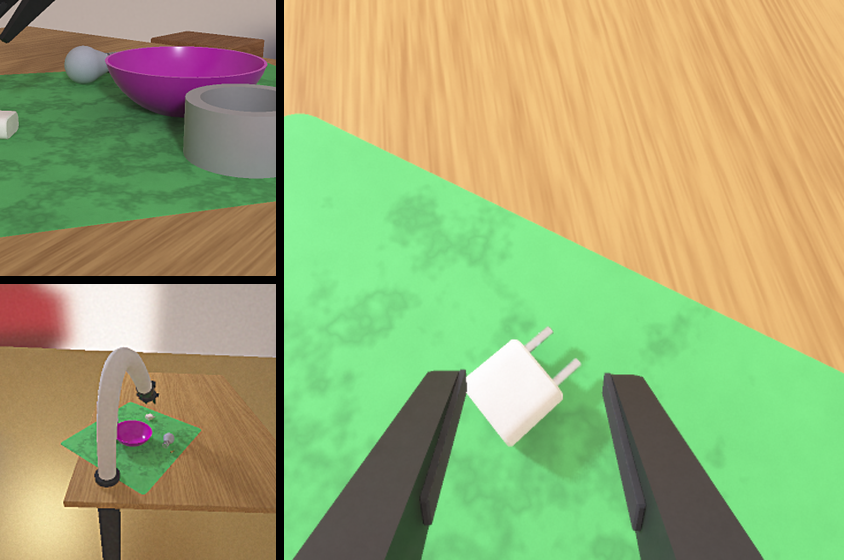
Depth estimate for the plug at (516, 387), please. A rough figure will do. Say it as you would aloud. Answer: fifteen centimetres
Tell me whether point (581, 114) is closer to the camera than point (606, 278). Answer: no
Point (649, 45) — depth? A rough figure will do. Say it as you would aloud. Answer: twenty-seven centimetres
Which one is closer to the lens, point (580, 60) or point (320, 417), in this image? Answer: point (320, 417)
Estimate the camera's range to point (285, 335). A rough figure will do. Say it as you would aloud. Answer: sixteen centimetres
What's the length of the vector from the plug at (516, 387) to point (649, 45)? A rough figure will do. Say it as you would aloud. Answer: twenty-five centimetres
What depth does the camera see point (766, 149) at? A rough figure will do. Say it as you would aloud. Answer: twenty-five centimetres
